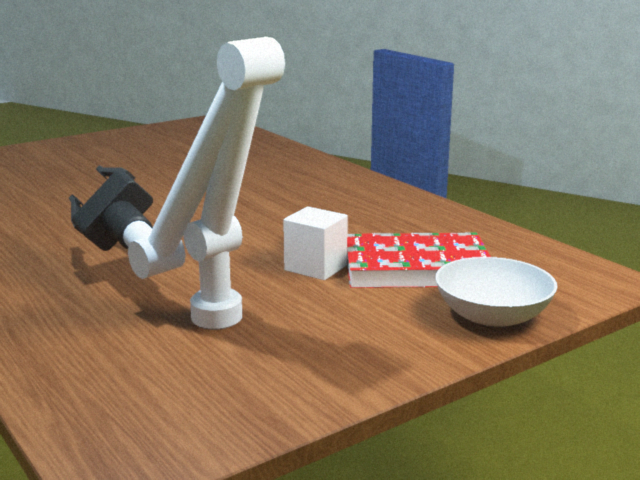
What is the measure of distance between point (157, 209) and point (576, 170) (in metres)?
2.403

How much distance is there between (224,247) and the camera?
1117 mm

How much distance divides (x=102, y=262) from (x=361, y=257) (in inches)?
16.31

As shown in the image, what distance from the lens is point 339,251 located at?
4.326 feet

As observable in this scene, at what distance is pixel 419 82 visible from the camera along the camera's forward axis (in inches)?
99.81

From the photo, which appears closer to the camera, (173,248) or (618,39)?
(173,248)

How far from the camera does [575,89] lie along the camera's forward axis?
11.320 ft

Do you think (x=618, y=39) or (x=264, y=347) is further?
(x=618, y=39)

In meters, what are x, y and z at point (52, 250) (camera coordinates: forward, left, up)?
(1.408, 0.441, -0.017)

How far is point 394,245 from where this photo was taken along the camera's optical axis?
4.433 feet

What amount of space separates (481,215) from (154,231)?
0.681 m

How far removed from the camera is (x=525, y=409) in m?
2.067

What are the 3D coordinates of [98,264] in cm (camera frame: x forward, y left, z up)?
(135.3, 35.1, -3.9)

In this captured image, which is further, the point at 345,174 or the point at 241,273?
the point at 345,174

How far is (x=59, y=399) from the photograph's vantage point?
3.235 feet

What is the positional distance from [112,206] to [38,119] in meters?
3.860

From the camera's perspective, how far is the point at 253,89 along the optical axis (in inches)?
38.55
